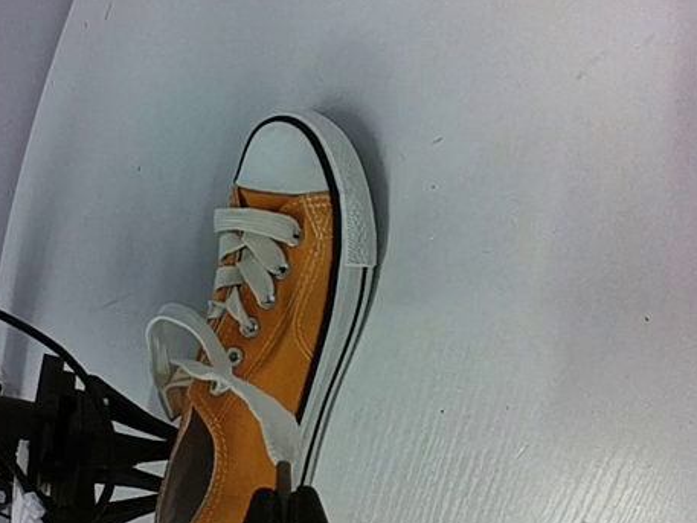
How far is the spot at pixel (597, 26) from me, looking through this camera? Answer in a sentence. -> It's 8.5 inches away.
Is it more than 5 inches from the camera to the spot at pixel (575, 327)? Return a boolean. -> true
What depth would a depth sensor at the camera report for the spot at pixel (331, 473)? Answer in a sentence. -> I'd say 10.7 inches.
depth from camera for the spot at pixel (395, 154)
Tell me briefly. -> 10.8 inches, roughly.
